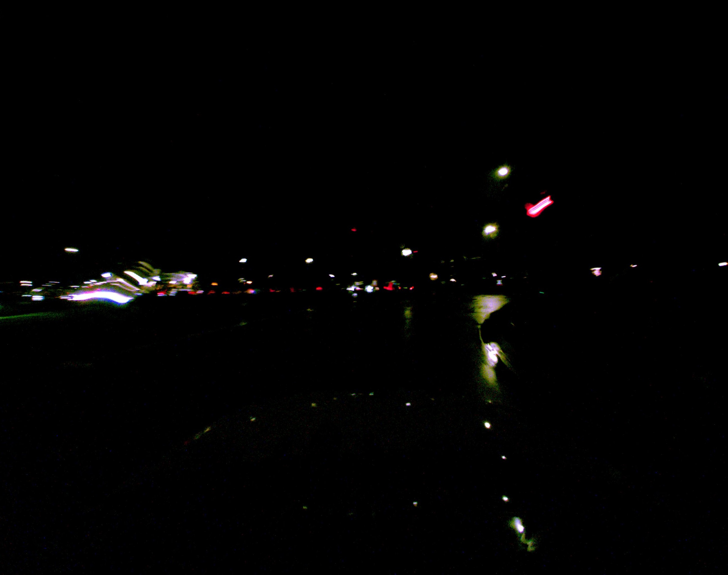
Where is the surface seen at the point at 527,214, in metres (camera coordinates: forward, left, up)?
(5.10, -2.96, 1.32)

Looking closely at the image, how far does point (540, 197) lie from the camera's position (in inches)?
195

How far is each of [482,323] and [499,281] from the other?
39.7 m

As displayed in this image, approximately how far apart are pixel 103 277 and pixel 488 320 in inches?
1864

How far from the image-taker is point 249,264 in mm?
27291

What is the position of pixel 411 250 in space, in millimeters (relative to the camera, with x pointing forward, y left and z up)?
(45560, -7000, 5947)

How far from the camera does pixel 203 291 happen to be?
64.2 meters

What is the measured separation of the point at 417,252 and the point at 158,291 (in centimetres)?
5458

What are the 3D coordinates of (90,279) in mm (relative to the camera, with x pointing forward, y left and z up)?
(35171, 36020, 795)

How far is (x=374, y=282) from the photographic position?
4570 centimetres

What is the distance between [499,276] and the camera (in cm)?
4550

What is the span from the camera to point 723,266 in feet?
24.6

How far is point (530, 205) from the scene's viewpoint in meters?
5.05

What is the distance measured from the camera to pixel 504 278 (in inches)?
1782

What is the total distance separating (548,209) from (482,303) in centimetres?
1421

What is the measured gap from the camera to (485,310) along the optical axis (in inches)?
569

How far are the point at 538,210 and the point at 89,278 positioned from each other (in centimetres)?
4937
